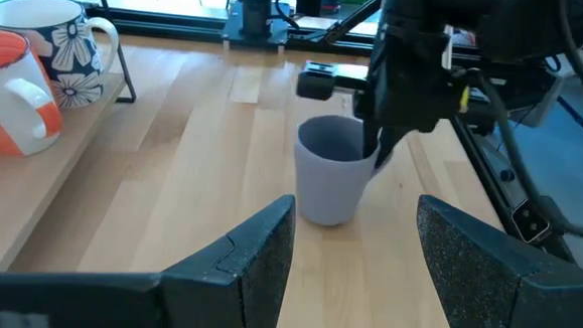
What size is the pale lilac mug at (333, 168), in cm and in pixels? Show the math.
Actual span: about 12.4 cm
Edges: (324, 226), (343, 115)
Span in pixels = sqrt((343 - 324)^2 + (226 - 115)^2) = 113 px
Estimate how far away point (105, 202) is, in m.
0.36
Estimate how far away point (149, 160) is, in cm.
41.0
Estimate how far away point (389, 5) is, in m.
0.26
